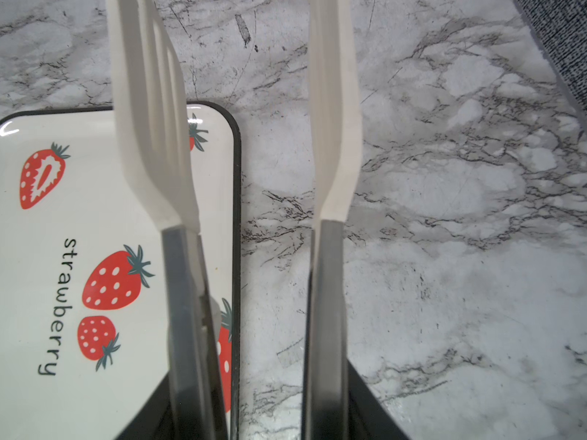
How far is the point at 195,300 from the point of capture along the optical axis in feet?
0.21

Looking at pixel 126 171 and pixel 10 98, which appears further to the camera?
pixel 10 98

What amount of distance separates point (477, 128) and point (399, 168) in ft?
0.28

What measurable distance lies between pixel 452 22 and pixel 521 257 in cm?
23.4

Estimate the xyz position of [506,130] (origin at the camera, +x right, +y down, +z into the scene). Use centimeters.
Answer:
(19.7, -7.9, 25.4)

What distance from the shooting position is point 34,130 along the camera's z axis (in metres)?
0.23

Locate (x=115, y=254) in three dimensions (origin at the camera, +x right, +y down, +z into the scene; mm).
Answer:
(-164, 29, 208)

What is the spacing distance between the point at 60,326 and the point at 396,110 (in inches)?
14.24

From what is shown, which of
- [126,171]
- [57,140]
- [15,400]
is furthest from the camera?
[57,140]

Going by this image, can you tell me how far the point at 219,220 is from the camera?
21.8 centimetres

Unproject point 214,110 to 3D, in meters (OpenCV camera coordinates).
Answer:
(-0.077, -0.099, 0.227)

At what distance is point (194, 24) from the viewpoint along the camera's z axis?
10.59 inches

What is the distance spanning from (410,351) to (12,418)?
323 millimetres

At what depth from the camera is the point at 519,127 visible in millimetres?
255

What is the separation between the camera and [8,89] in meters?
0.24

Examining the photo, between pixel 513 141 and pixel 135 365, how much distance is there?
0.38 meters

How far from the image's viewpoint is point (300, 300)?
0.21m

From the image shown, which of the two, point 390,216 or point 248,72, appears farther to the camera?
point 248,72

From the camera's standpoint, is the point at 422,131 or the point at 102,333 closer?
the point at 102,333

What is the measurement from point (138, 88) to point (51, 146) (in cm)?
26.3

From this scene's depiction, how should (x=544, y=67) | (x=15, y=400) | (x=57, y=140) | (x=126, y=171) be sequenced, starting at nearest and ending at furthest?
(x=126, y=171) → (x=15, y=400) → (x=57, y=140) → (x=544, y=67)

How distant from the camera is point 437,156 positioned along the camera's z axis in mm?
246

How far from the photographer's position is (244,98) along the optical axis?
25.0 centimetres
